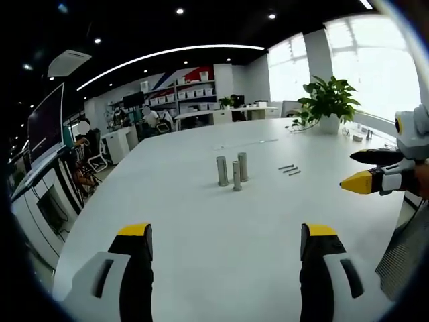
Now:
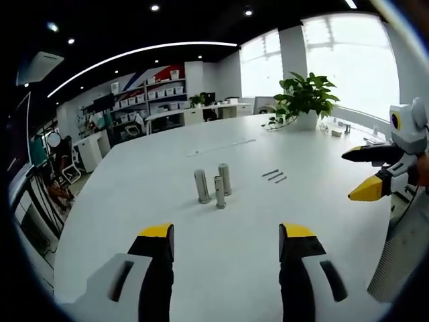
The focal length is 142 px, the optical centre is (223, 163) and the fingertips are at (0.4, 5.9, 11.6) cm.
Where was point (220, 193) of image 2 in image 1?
[237, 177]
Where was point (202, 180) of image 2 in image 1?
[222, 165]
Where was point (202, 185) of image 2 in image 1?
[222, 170]
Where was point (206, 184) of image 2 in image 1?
[226, 170]
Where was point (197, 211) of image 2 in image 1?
[216, 192]
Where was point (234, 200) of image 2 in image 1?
[250, 185]
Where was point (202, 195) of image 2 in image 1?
[221, 179]
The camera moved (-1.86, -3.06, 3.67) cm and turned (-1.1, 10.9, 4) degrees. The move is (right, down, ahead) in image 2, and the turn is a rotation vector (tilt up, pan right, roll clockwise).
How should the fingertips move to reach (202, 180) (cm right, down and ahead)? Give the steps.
Same point in image 1: (222, 165)
Lens distortion: small
Without the rotation = (222, 165) rotated by (1.1, -10.9, -4) degrees = (195, 163)
Parallax in y = 163 - 180 = -17 px
Pixels from centre = 163 - 163 = 0 px
Depth = (focal length · move down - pixels from centre · move ahead) / parallax = (142 · (-3.06) - 0 · 3.67) / (-17) = (-434.52 - 0) / (-17) = -434.52 / (-17) = 25.6 cm
Right of the camera = (x - centre x) · depth / focal length = (202 - 223) · 25.6 / 142 = -3.8 cm
Down from the camera = (y - centre y) · depth / focal length = (180 - 163) · 25.6 / 142 = 3.1 cm
From the fingertips = (right, down, depth) - fingertips = (-3.8, 3.1, 25.6) - (0.4, 5.9, 11.6) = (-4.2, -2.8, 14.0) cm
Would the fingertips close on that exact spot? no
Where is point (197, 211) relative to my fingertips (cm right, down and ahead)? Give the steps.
Same point in image 1: (216, 192)
Lens distortion: too large to triangulate
Depth by eye ≈ 24.7 cm
Right of the camera ≈ -4.8 cm
Down from the camera ≈ 8.8 cm
From the fingertips = (right, down, depth) - fingertips = (-4.8, 8.8, 24.7) - (0.4, 5.9, 11.6) = (-5.2, 2.9, 13.1) cm
Would the fingertips close on that exact spot? no
